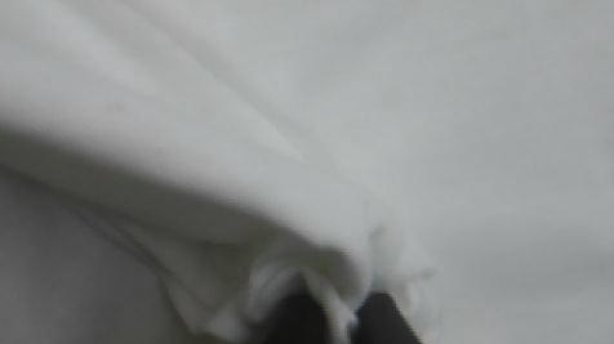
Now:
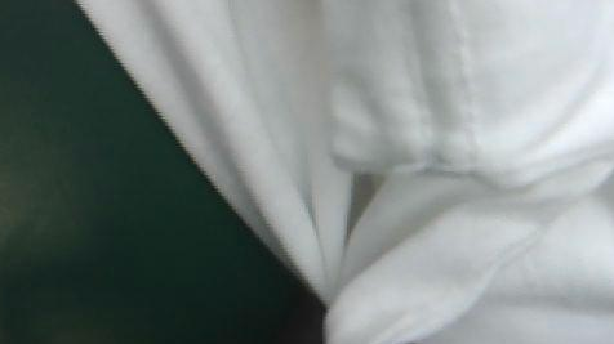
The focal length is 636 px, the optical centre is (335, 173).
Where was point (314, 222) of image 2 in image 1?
out of view
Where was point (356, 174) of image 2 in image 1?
out of view
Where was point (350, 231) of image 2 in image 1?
out of view
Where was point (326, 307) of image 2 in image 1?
on the gripper
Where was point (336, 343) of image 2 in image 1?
moved
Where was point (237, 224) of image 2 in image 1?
out of view
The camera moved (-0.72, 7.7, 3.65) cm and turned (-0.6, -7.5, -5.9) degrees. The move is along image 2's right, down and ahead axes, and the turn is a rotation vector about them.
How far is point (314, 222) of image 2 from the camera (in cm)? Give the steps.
Same point in image 1: out of view, so can't triangulate
Estimated depth: about 11.0 cm
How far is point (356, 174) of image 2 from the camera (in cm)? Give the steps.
Same point in image 1: out of view, so can't triangulate
Estimated depth: about 11.0 cm
